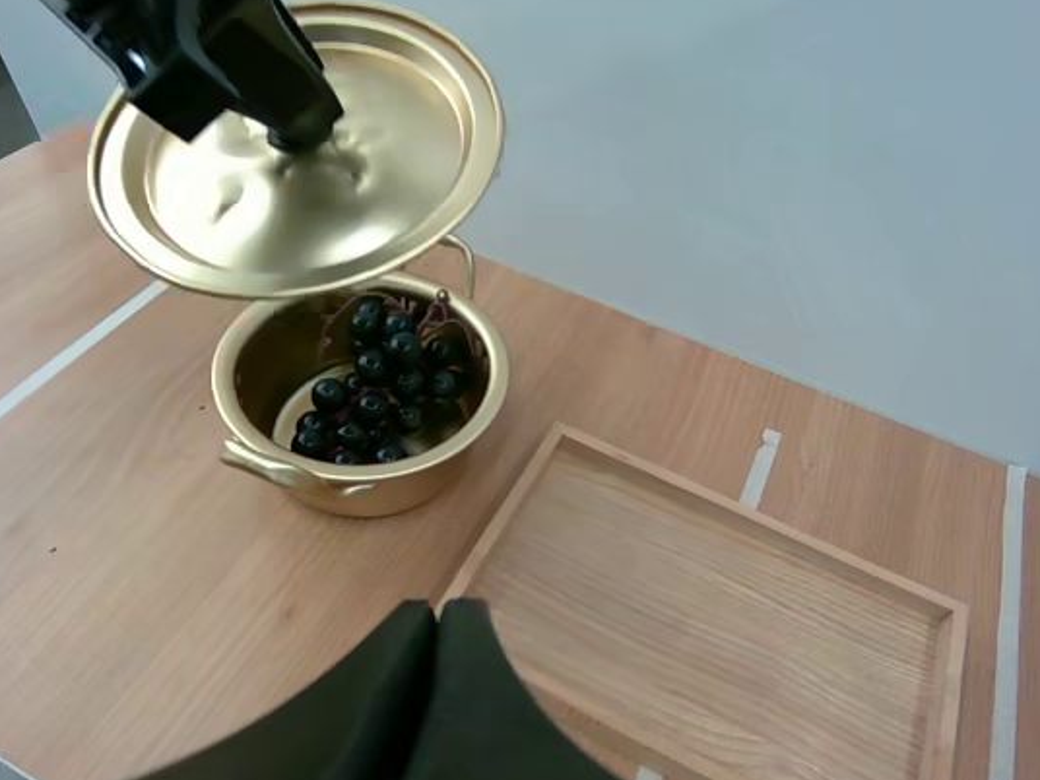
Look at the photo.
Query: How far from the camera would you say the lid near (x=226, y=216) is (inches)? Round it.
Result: 12
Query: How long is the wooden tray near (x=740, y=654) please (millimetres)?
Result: 259
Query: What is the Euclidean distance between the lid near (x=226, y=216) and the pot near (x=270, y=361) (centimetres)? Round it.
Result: 17
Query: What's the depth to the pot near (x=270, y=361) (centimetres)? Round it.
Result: 46
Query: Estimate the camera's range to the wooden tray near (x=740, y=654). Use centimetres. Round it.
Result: 40
